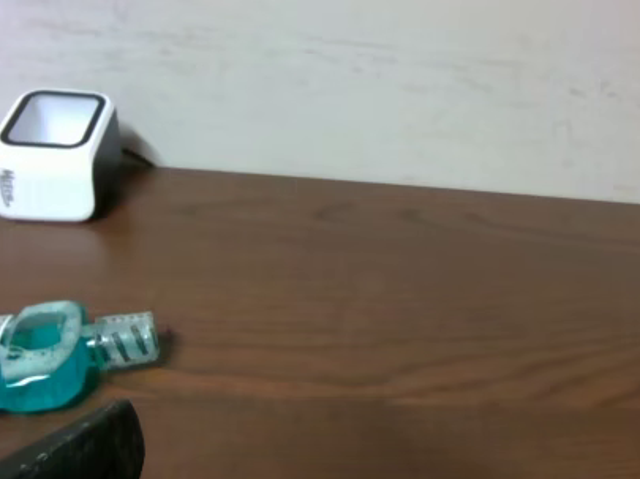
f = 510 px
Query: Can you tell me the distance from the gripper's fingers to the bottle?
Result: I'd put it at 25.6 centimeters.
